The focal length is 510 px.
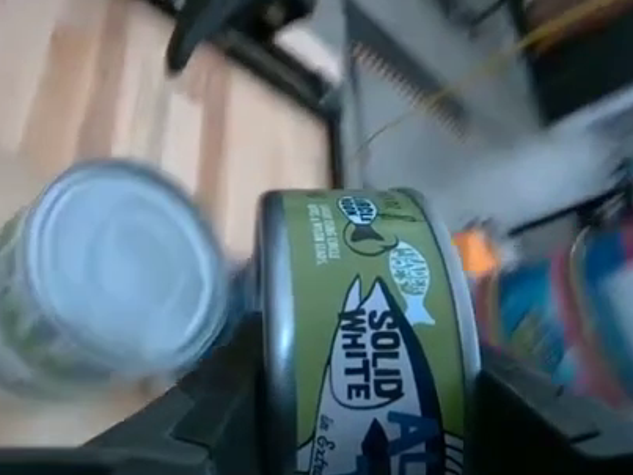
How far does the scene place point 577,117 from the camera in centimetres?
520.4

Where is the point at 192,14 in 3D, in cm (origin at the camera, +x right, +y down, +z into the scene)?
(-6.4, -11.5, 26.3)

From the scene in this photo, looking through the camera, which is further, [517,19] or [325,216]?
[517,19]

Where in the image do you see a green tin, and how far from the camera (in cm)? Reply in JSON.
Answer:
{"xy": [371, 381], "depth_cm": 8.0}

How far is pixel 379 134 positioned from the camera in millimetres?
2958

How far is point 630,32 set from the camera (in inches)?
194.87

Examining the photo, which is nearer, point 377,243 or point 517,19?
point 377,243

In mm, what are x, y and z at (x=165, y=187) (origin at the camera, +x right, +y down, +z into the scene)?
(-64, -21, 216)

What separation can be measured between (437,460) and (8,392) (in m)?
0.210

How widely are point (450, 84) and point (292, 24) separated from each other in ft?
13.640

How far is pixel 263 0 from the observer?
0.263 m

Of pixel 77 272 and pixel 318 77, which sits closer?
pixel 77 272

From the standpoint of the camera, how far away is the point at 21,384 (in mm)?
202

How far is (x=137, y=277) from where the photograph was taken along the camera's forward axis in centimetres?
19.3

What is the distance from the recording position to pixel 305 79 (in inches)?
30.90

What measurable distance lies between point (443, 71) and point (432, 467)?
4.418 meters

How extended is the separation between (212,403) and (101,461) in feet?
0.106

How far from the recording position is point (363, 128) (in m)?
2.833
